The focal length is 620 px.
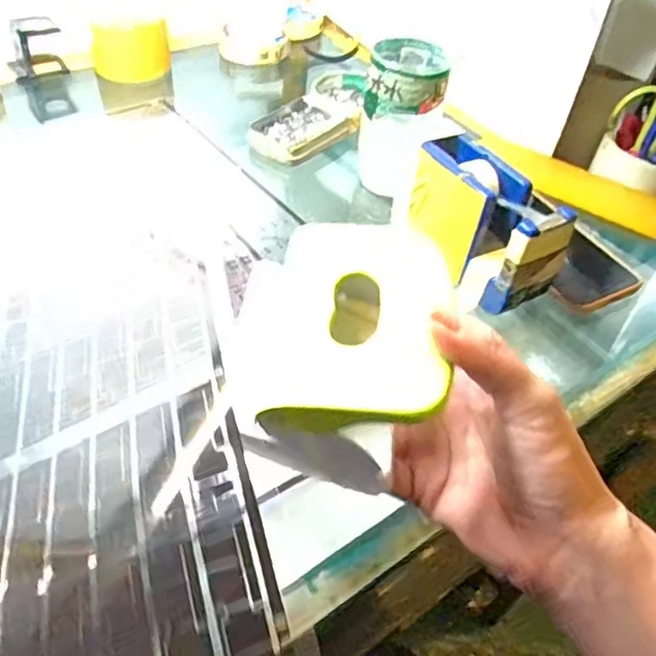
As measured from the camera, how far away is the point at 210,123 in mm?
772

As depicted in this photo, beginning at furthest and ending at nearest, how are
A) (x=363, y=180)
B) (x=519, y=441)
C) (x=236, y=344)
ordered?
(x=363, y=180), (x=236, y=344), (x=519, y=441)

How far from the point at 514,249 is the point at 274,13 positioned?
1.621 ft

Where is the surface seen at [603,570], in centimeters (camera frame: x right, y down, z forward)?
(10.9, 9.6, 24.5)

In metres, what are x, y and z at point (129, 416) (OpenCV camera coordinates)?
(-0.083, 0.037, 0.259)

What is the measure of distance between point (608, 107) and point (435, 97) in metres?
0.201

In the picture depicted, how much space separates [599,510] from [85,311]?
0.844ft

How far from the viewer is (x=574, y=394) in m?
0.422

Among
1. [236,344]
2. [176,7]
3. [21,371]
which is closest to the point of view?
[236,344]

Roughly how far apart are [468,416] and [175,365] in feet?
0.442

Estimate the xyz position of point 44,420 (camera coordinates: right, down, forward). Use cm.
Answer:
(-12.9, 4.2, 28.0)

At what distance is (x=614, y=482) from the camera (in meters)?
0.575

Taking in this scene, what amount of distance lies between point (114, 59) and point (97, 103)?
0.067 meters

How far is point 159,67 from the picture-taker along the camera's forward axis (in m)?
0.682

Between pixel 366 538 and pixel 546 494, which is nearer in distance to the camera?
pixel 546 494

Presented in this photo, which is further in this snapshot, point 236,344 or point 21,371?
point 21,371

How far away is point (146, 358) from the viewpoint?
27.7 cm

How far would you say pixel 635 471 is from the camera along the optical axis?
0.568 m

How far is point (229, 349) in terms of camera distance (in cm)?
26.2

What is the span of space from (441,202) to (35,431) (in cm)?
30.6

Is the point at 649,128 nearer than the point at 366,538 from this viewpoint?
No

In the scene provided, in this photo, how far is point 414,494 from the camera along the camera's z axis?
285 mm

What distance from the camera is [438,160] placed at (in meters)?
0.441
